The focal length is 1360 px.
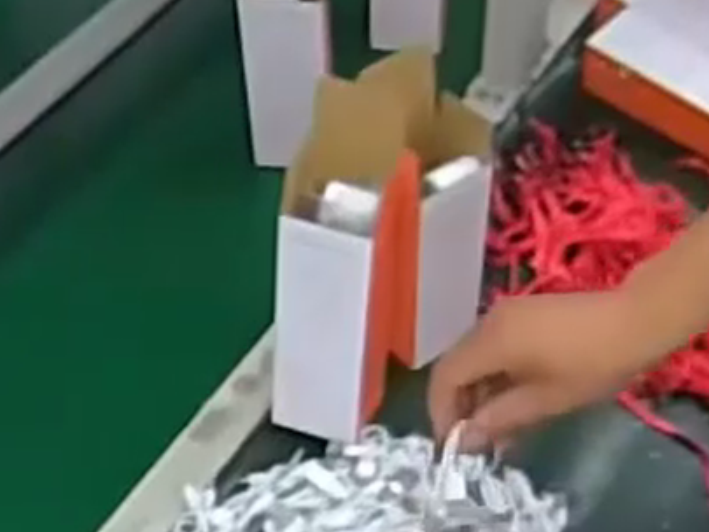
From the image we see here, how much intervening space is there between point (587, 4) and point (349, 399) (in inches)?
19.51

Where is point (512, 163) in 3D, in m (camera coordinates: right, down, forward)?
(0.132, -0.086, 1.132)

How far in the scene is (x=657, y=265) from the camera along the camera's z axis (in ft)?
2.593

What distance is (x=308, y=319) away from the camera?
89.7cm

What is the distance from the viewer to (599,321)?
78.8cm

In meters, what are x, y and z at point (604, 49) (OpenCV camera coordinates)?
(0.222, -0.191, 1.192)

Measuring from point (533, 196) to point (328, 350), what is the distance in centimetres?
26.9

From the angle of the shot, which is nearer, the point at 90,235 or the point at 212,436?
the point at 212,436

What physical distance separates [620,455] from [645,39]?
0.420 m

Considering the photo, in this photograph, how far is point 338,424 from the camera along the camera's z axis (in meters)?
0.942

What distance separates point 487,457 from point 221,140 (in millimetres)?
580

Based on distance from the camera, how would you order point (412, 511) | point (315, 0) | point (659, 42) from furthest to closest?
point (659, 42)
point (315, 0)
point (412, 511)

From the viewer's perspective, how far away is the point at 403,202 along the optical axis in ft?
2.890

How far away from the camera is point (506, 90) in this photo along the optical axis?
1.198 meters

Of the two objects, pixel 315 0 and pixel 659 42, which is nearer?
pixel 315 0

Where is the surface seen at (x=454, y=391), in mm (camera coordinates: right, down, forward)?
(61, 76, 826)

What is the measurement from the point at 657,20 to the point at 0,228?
599 mm

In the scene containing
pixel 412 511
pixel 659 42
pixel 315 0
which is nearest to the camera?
pixel 412 511

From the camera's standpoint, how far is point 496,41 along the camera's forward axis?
118.3 cm

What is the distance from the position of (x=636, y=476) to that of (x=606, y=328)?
186mm

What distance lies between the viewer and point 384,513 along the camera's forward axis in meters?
0.887

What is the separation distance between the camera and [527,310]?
2.635 feet

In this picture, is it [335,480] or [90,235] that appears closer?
[335,480]
